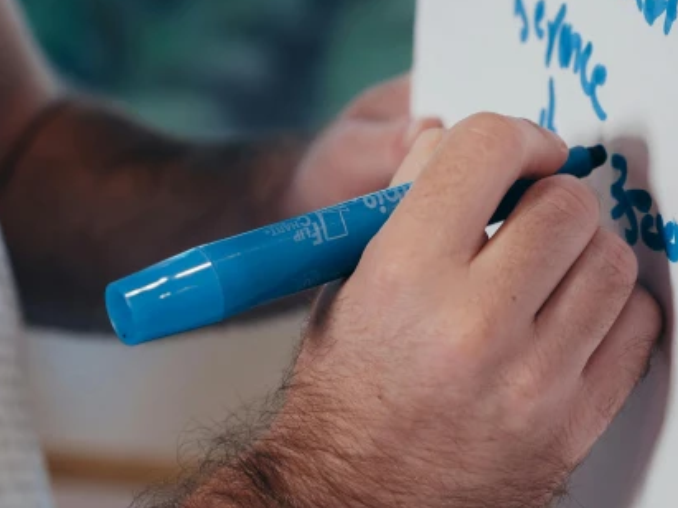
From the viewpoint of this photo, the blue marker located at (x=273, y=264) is 17.2 inches away.
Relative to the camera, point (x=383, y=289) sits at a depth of 17.0 inches.
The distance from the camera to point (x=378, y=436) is 17.3 inches.
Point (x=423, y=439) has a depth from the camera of 17.2 inches.
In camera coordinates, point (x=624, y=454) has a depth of 18.0 inches.
